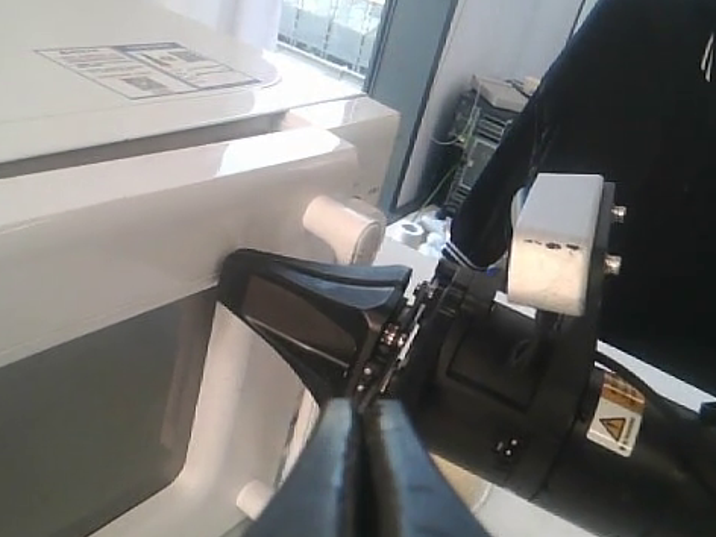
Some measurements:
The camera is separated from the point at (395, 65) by 2.4 metres.
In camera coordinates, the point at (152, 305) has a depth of 0.3 metres.
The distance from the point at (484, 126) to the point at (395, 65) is 0.4 metres.
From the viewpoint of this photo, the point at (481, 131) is 2.5 metres away.
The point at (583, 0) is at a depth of 3.1 metres.
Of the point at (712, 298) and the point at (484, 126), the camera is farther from the point at (484, 126).
